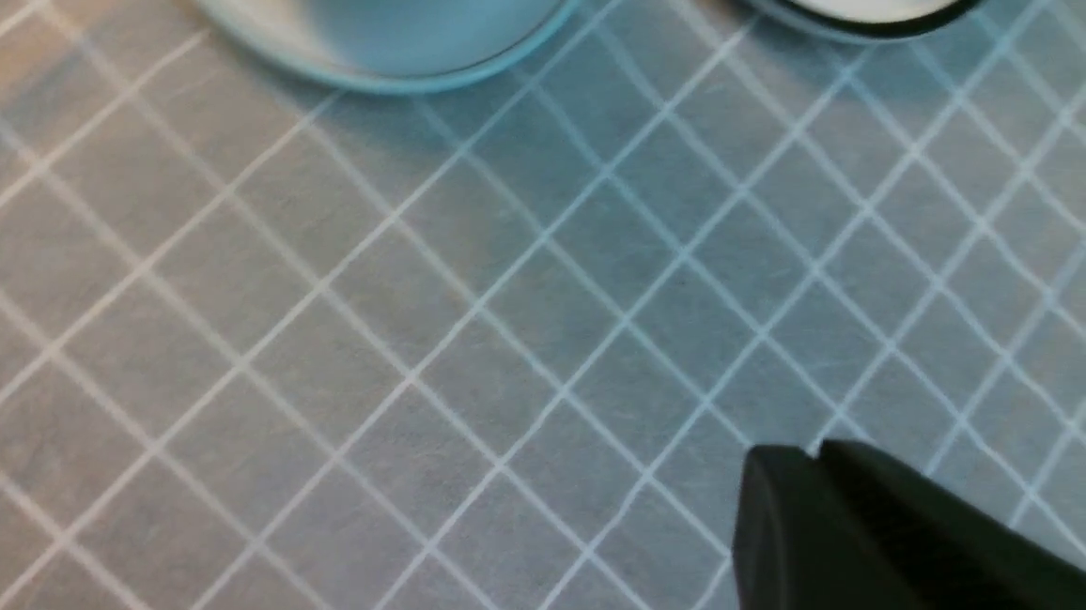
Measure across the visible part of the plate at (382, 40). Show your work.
Actual span: about 13.5 cm
Opposite edges: (207, 14), (569, 14)
Span in the image = 569 - 207 = 362 px
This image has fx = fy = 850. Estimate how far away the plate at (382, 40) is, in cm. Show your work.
Distance = focal length * actual span / span in the image = 850 * 13.5 / 362 = 31.7 cm
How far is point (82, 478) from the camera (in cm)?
29.1
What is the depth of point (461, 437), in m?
0.326
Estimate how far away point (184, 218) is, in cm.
30.9
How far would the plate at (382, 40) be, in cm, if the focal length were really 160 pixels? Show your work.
Distance = focal length * actual span / span in the image = 160 * 13.5 / 362 = 6.0 cm
